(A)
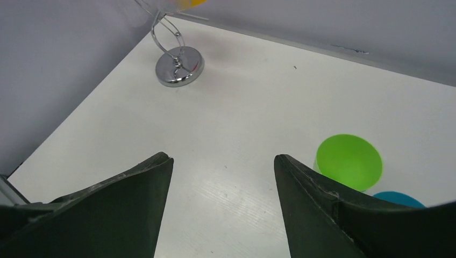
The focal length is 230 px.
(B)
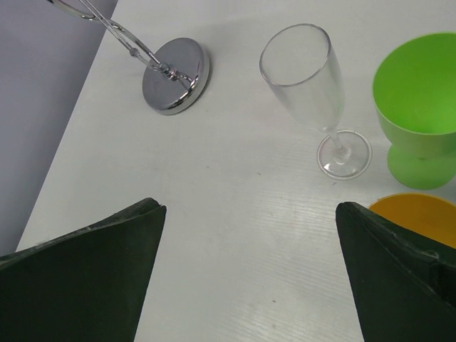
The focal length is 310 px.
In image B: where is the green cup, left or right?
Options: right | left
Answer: right
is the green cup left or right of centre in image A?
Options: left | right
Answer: right
